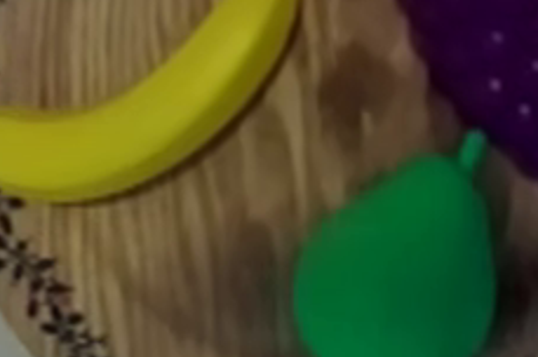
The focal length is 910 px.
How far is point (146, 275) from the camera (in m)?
0.367
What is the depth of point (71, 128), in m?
0.322
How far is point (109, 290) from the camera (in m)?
0.366
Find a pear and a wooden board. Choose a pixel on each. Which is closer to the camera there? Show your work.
Pear: pixel (393, 283), depth ≈ 30.4 cm
Wooden board: pixel (137, 280), depth ≈ 36.7 cm
Comparison: 30.4 < 36.7
Closer: pear
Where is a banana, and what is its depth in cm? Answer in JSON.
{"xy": [76, 153], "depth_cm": 32.2}
